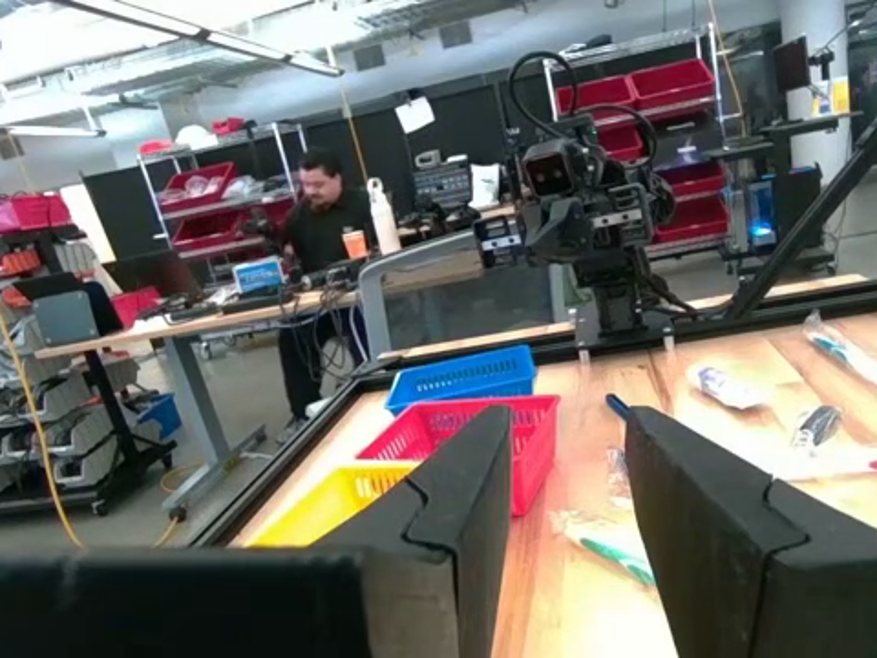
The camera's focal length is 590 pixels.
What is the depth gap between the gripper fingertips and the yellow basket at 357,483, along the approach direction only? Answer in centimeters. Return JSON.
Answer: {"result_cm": 30.2}
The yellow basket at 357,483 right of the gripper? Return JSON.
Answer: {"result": false}
